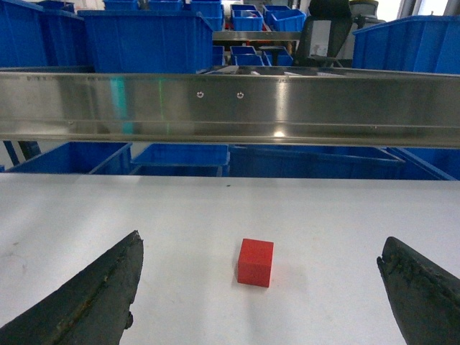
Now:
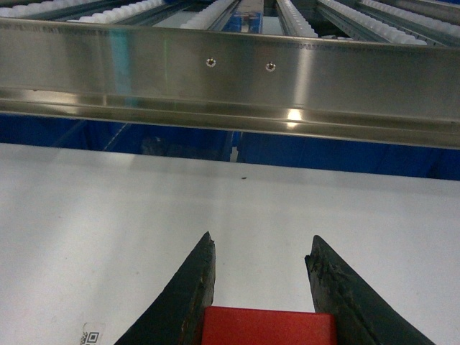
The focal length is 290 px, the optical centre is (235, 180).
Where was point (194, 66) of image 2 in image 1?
[188, 97]
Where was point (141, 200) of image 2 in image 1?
[148, 202]
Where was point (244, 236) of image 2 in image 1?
[230, 220]
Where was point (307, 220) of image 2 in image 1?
[279, 208]
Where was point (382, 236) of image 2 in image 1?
[337, 215]
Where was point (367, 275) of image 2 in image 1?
[326, 239]
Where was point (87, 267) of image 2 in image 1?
[108, 244]
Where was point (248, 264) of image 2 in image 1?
[234, 237]
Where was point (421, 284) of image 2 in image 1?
[367, 242]
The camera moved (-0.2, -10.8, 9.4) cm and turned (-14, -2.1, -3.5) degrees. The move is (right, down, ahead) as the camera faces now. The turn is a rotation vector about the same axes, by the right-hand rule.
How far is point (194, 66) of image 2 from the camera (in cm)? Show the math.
In image 1: (188, 97)
Lens distortion: small
Without the rotation = (188, 97) rotated by (14, 2.1, 3.5) degrees = (202, 11)
Parallax in y = 11 - 66 = -55 px
Pixels from centre = 11 - 180 = -169 px
Depth = (focal length × move down - pixels from centre × move ahead) / parallax = (290 × (-10.8) - (-169) × 9.4) / (-55) = (-3132 - (-1588.6)) / (-55) = -1543.4 / (-55) = 28.1 cm
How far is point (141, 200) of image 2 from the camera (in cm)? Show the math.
In image 1: (148, 202)
Lens distortion: small
Without the rotation = (148, 202) rotated by (14, 2.1, 3.5) degrees = (159, 126)
Parallax in y = 126 - 200 = -74 px
Pixels from centre = 126 - 180 = -54 px
Depth = (focal length × move down - pixels from centre × move ahead) / parallax = (290 × (-10.8) - (-54) × 9.4) / (-74) = (-3132 - (-507.6)) / (-74) = -2624.4 / (-74) = 35.5 cm
